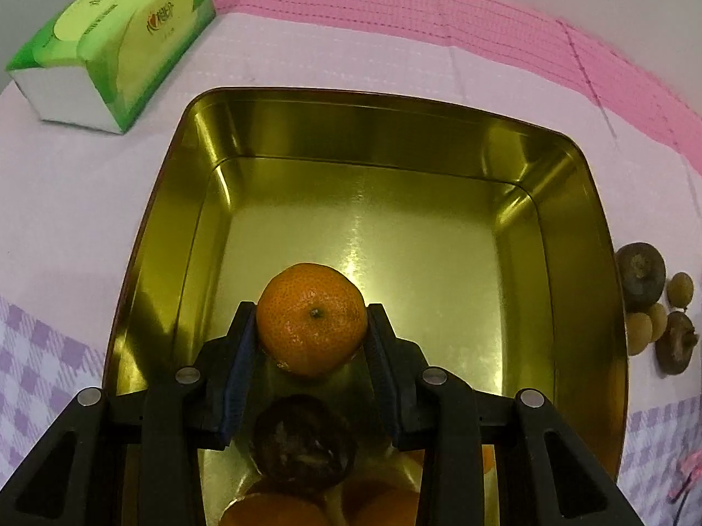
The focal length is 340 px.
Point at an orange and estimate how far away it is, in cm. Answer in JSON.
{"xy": [309, 309], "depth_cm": 10.5}
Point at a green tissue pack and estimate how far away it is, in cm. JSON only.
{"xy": [96, 62], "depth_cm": 14.1}
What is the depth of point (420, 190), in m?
0.164
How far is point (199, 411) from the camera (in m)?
0.067
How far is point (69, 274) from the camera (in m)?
0.144
